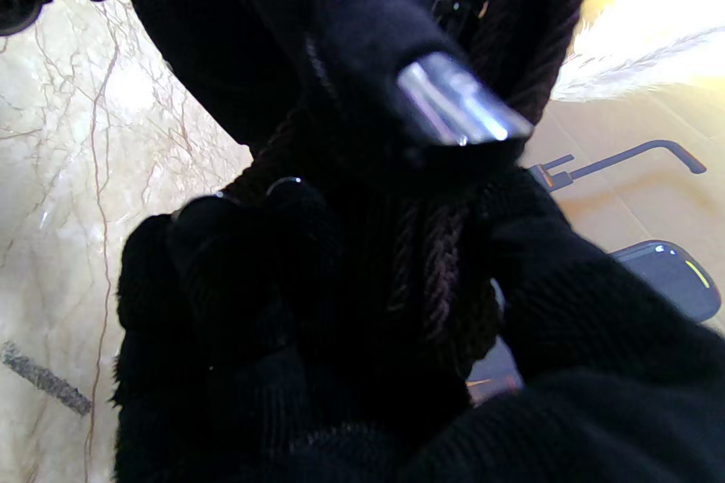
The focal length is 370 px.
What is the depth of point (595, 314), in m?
0.060
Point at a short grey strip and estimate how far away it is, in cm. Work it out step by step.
Location: (42, 379)
Endpoints: (2, 348), (90, 412)
Size in the image = sqrt((90 - 2)^2 + (412 - 348)^2) = 109 px
Physical size ≈ 5.1 cm
Depth = focal length * physical size / size in the image = 370 * 5.1 / 109 = 17.3 cm
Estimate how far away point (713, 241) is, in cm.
32.5
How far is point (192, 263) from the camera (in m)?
0.071
